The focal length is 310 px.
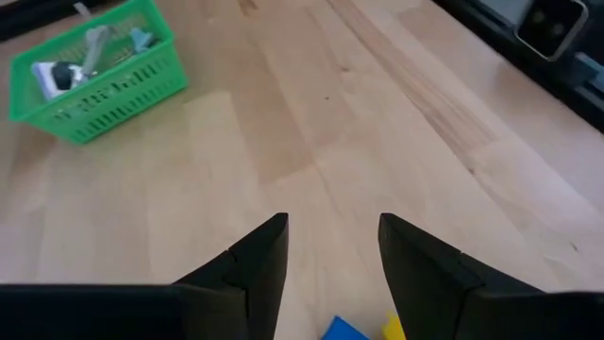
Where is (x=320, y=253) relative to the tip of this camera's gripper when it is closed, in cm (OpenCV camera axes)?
(0.0, 3.5, 9.6)

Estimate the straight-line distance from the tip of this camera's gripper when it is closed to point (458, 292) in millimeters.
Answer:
54

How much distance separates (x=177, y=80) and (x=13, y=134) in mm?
209

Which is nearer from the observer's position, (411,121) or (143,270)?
(143,270)

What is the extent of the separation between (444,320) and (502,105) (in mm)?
233

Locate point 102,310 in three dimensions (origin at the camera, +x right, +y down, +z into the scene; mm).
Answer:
(-24, 16, 36)

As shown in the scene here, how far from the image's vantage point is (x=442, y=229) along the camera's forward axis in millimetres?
199

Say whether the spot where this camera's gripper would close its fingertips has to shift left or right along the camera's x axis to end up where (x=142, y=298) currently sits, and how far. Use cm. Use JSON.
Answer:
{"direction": "left", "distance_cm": 2.9}

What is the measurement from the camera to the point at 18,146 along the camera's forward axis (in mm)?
330

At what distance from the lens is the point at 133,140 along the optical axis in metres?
0.300

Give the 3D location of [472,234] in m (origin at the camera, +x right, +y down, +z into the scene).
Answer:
(0.107, 0.039, 0.193)

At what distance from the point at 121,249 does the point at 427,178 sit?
0.782ft

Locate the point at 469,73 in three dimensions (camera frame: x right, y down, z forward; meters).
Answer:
(0.143, -0.087, 0.264)

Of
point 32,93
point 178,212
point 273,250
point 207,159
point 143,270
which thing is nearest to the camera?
point 273,250

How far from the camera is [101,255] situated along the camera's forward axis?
0.236 metres

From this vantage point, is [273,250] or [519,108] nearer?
[273,250]

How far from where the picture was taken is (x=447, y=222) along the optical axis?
0.658 feet

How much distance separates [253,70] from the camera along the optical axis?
0.321 metres

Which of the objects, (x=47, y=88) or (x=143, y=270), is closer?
(x=143, y=270)

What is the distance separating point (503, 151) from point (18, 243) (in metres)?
0.397

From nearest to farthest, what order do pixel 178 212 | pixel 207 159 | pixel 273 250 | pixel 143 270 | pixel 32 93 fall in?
1. pixel 273 250
2. pixel 143 270
3. pixel 178 212
4. pixel 207 159
5. pixel 32 93

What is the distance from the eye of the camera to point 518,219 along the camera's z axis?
0.193 metres

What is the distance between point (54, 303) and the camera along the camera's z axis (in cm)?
3.5

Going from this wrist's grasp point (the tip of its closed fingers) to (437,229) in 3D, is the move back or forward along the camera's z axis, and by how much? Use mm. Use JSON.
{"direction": "forward", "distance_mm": 89}

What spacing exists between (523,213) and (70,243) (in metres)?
0.338

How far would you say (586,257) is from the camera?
175mm

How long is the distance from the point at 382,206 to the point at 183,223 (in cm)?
15.2
